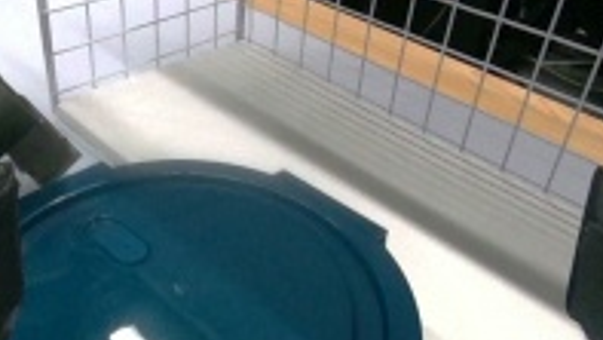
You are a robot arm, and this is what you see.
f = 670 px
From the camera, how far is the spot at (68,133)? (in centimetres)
I'd say 38.7cm.
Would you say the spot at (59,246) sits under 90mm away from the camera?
no
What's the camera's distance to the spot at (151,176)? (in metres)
0.246m or so.
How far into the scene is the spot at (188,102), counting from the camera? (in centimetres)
40.7cm or so.
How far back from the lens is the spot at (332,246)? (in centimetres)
Somewhere near 23.0cm.
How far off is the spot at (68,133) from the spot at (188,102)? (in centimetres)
It comes to 7.5cm.
